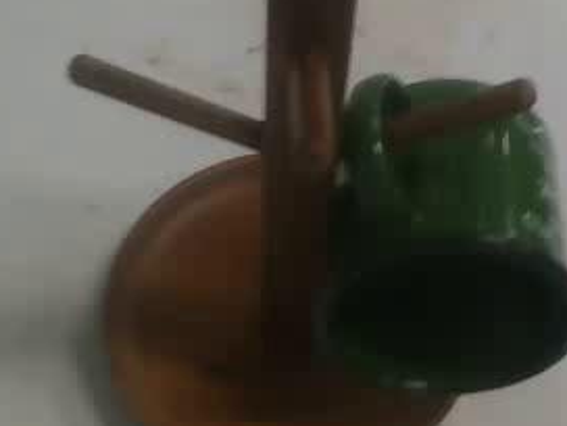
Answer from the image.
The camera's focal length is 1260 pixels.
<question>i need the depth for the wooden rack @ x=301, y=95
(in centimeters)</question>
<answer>31.0 centimeters</answer>
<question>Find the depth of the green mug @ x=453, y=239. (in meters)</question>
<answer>0.380 meters</answer>
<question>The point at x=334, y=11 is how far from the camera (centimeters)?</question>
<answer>32.1 centimeters</answer>
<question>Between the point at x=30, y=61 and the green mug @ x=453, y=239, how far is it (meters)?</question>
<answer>0.262 meters</answer>
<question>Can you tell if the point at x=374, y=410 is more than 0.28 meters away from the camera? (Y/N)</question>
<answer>Y</answer>
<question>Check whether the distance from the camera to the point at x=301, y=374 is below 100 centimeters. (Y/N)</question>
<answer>Y</answer>
